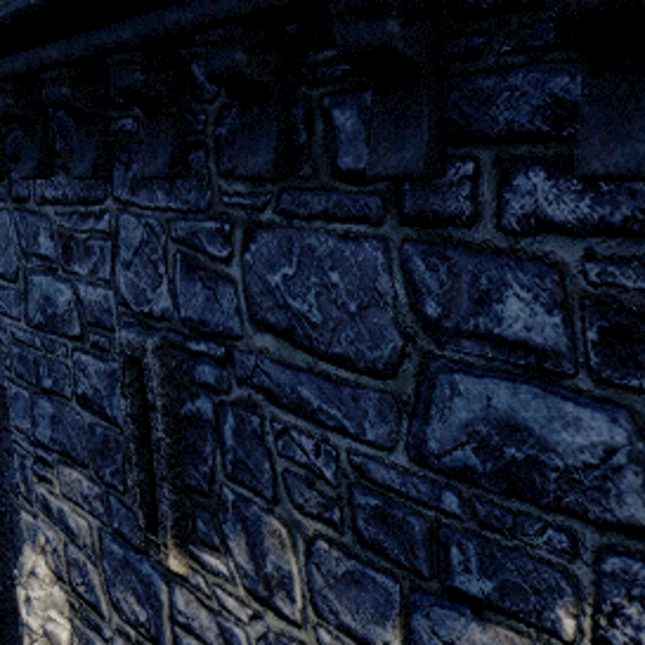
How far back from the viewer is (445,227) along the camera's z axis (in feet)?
11.9

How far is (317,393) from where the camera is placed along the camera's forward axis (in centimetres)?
452

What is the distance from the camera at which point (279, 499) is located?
4997 mm

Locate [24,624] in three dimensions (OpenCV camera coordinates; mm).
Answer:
(-3280, 3225, 8346)

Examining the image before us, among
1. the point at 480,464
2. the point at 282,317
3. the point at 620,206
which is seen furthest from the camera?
the point at 282,317

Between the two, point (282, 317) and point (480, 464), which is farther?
point (282, 317)

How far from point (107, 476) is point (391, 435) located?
11.2ft

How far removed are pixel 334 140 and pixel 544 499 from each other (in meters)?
1.96

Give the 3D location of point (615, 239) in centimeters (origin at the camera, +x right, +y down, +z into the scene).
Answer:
(111, -35, 312)

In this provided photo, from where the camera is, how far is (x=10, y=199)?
6976 mm

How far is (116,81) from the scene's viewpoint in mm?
4627

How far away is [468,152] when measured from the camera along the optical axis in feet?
11.3

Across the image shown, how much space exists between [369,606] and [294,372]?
1.36 meters

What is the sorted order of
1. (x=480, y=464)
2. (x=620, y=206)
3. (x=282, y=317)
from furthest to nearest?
(x=282, y=317)
(x=480, y=464)
(x=620, y=206)

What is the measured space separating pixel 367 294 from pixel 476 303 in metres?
0.64

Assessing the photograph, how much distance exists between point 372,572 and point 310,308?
59.3 inches

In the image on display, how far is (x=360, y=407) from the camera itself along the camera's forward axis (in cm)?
430

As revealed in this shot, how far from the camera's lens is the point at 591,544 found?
3552mm

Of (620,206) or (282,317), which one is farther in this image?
(282,317)

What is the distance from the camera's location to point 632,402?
3.26 meters

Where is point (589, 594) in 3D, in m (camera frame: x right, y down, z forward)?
(1.09, 1.11, 3.62)

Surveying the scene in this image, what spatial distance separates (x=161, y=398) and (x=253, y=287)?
1.40 meters
